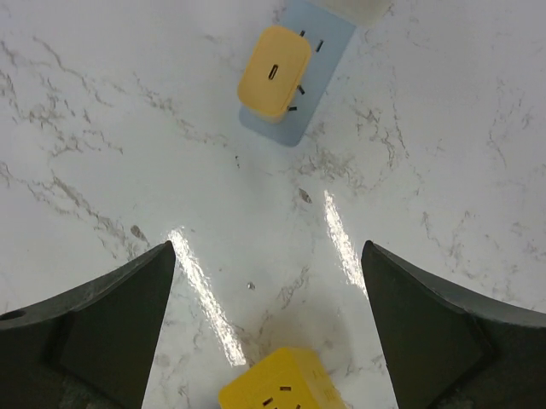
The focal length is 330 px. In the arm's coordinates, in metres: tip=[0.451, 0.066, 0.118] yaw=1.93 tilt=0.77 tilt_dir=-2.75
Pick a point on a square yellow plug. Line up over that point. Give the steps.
Square yellow plug: at (281, 55)
Going straight down, the gripper lands at: (273, 220)
Error right in the image ≈ 0.007 m
Error up in the image ≈ 0.093 m
Image right, in the arm's axes = (cos(yaw), sin(yaw)) = (cos(1.93), sin(1.93)) = (-0.352, 0.936)
Image up, in the arm's axes = (-sin(yaw), cos(yaw)) = (-0.936, -0.352)
Move = error right * image right + error up * image up = 0.007 * (-0.352, 0.936) + 0.093 * (-0.936, -0.352) = (-0.090, -0.026) m
Goal = tip + move = (0.451, 0.066) + (-0.090, -0.026) = (0.361, 0.040) m
Distance to move = sqrt((-0.090)^2 + (-0.026)^2) = 0.094 m
Lined up to begin with (within 0.02 m)? 0.094 >= 0.02, so no
